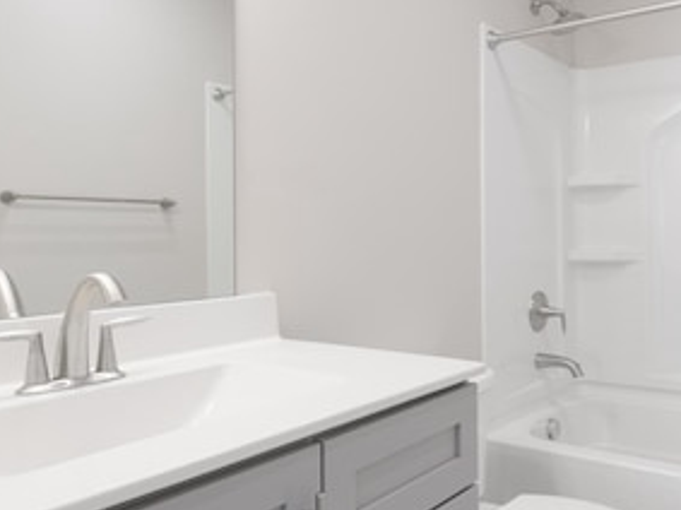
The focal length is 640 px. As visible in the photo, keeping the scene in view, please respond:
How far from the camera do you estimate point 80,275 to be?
129cm

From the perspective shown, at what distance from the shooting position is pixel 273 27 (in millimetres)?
1581

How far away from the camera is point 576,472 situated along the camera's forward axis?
1.94m

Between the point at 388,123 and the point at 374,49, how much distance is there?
0.21m

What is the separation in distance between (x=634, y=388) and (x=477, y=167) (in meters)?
1.22

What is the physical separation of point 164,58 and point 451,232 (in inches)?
40.7

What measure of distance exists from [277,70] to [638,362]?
6.31 ft

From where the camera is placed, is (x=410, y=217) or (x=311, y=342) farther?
(x=410, y=217)

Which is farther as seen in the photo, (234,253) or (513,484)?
(513,484)

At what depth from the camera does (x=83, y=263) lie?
1.30 meters

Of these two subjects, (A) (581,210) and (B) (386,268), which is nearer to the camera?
(B) (386,268)

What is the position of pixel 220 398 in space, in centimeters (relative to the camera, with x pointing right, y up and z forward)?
(-20, -25, 123)

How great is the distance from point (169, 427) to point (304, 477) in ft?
1.29

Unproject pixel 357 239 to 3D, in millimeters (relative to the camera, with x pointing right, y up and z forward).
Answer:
(64, 44, 1778)

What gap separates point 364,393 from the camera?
98 centimetres

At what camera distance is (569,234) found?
2.72 metres

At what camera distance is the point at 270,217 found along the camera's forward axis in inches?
62.1

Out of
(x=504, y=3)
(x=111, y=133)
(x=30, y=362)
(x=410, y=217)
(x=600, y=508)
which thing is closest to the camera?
(x=30, y=362)

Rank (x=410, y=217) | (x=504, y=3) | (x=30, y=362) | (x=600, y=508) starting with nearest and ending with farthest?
1. (x=30, y=362)
2. (x=600, y=508)
3. (x=410, y=217)
4. (x=504, y=3)

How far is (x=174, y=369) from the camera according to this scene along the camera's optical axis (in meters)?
1.26

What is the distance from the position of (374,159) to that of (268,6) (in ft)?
1.59

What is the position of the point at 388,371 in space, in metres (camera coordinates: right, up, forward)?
(0.09, -0.20, 1.13)

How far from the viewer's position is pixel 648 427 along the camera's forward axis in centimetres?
246
